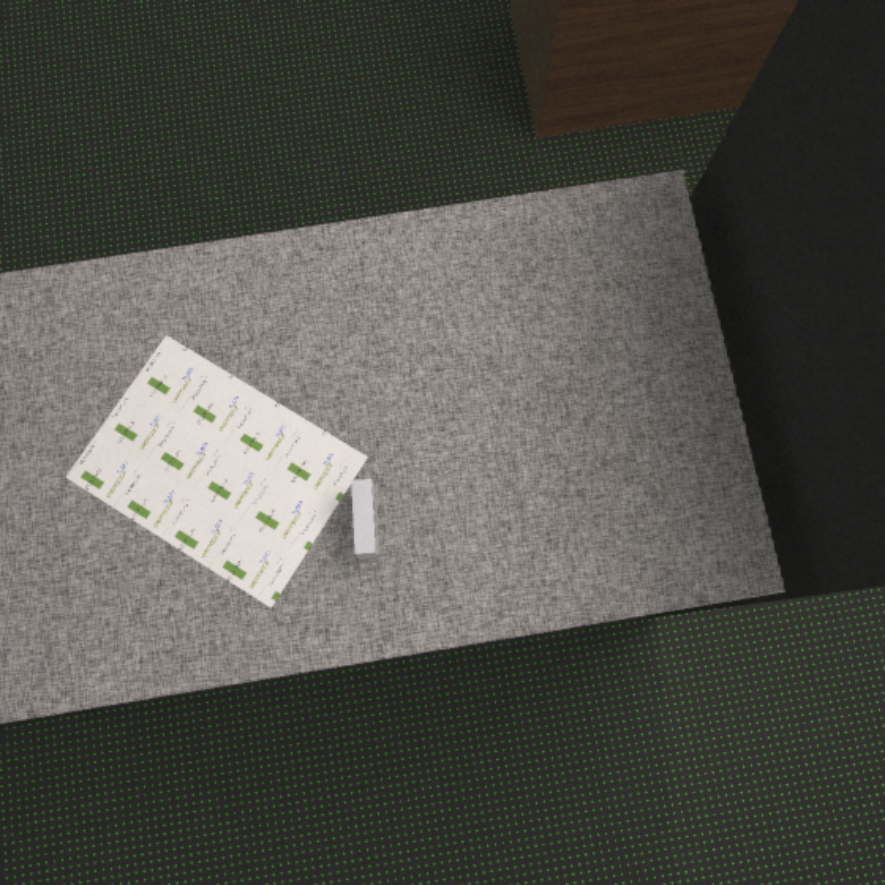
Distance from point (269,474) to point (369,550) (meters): 0.172 metres
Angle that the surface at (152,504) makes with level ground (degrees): 0 degrees
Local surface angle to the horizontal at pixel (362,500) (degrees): 0 degrees
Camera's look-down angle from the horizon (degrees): 77 degrees
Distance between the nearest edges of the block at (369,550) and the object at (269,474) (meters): 0.010 metres
